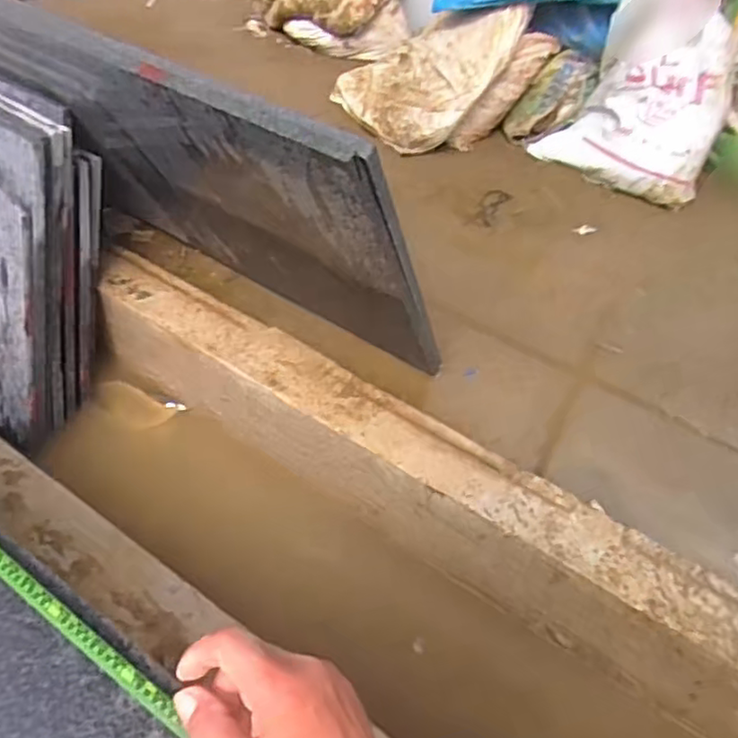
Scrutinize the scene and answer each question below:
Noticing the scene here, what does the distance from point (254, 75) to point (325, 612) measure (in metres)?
1.485

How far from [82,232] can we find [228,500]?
52.6cm

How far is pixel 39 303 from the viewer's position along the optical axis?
103.4 centimetres

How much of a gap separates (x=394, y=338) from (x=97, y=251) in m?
0.541

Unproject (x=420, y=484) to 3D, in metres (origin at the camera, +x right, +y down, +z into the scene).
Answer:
(0.074, 0.166, 0.959)

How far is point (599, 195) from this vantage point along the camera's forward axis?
1570mm

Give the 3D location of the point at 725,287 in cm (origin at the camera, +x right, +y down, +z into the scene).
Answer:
(67.5, -15.4, 126.9)

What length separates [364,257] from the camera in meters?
0.798

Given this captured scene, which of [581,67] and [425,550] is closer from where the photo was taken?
[425,550]

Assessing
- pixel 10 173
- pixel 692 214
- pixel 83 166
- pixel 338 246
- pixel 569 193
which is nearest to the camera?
pixel 338 246

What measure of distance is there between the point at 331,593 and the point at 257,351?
1.392 ft

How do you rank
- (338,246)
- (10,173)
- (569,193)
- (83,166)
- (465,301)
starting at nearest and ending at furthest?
(338,246) → (10,173) → (83,166) → (569,193) → (465,301)

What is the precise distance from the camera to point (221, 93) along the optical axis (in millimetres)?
683

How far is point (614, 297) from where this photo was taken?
1.633 meters

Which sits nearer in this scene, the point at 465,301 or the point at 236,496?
the point at 236,496

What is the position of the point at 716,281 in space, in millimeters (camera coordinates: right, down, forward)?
(669, -169, 1289)

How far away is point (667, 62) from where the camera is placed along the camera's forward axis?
1.397 metres

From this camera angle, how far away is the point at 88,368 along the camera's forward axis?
48.61 inches

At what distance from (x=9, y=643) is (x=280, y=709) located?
1.169 feet

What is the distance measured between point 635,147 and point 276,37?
120.4cm

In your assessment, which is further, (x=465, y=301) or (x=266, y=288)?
(x=465, y=301)

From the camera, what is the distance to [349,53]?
77.74 inches

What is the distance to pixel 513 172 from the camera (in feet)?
5.408
